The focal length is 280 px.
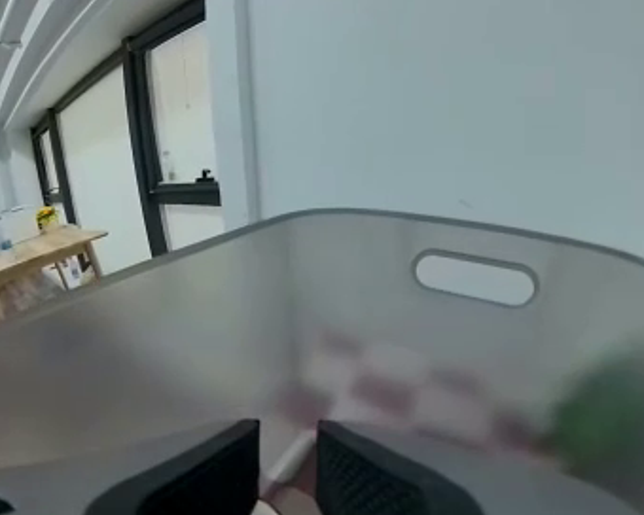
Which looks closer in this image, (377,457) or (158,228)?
(377,457)

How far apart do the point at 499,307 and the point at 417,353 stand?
2.82 inches

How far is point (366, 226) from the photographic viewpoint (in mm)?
208

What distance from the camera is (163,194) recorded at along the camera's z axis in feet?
4.182

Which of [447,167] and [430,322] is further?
[447,167]

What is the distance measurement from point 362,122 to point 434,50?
0.202 meters

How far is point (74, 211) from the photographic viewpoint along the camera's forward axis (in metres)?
1.948

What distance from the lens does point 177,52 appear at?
40.12 inches

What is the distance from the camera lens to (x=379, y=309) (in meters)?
0.220

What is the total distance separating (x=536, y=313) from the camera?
171mm

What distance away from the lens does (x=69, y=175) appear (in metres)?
1.817

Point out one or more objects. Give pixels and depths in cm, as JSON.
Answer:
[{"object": "basket", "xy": [114, 353], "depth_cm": 9.8}]

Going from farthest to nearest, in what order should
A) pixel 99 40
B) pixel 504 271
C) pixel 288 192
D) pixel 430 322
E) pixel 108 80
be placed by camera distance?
pixel 108 80 > pixel 99 40 > pixel 288 192 > pixel 430 322 > pixel 504 271

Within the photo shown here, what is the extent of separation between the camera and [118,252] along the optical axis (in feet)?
5.686

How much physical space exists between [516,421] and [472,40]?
598 mm

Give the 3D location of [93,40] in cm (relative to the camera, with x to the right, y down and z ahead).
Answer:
(-107.5, -111.4, 95.8)

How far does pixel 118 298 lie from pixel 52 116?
2.879m

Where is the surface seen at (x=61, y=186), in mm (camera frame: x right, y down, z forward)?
(-2186, -660, 1818)
